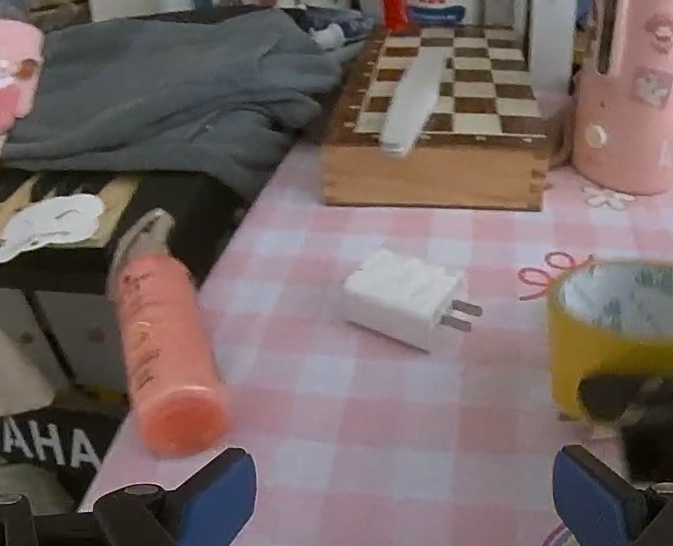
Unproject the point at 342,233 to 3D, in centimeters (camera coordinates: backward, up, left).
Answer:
(-39.0, 2.4, -0.4)

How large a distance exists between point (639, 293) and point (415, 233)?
0.559ft

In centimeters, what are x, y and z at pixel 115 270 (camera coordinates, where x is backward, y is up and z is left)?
(-35.1, 0.2, 12.9)

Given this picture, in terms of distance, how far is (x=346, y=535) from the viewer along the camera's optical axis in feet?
0.754

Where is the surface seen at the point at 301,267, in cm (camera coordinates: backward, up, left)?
(-36.6, 0.3, 2.0)

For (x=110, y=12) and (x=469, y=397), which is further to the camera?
(x=110, y=12)

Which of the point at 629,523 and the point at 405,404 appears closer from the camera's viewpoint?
the point at 629,523

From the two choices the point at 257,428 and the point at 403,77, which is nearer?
the point at 257,428

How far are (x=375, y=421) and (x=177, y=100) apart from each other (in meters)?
0.290

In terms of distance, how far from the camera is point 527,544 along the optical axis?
0.217m

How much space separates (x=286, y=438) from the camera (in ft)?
0.886

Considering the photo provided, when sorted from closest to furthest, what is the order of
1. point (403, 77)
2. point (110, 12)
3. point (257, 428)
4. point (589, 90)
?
point (257, 428) < point (589, 90) < point (403, 77) < point (110, 12)

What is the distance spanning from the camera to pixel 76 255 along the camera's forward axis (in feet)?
1.297

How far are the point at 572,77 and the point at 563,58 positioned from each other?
0.023m

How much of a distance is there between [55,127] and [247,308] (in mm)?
266

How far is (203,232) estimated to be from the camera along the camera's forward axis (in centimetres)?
40.2

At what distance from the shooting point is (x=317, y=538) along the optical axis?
0.230m

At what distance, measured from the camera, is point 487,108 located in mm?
417

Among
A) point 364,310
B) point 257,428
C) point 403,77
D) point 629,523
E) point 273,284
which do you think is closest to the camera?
point 629,523

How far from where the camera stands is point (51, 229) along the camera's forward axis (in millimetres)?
398

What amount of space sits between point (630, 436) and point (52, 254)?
372 mm

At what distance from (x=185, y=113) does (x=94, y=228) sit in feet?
0.360

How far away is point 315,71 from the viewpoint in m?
0.483
